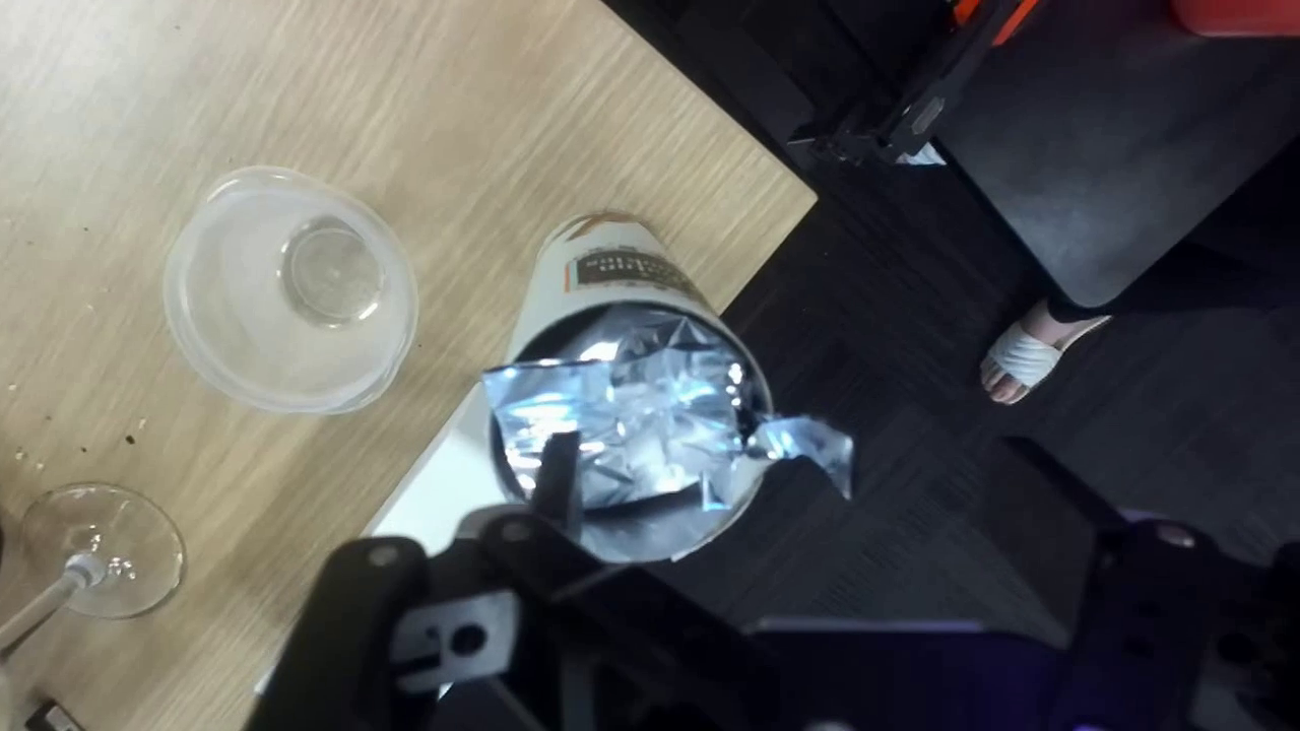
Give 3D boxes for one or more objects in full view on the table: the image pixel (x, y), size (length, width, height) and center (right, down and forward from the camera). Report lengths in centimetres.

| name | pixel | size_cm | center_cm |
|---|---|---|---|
| clear plastic container | [283, 290] | [9.4, 9.3, 6.9] | [-14.7, -3.5, 33.1] |

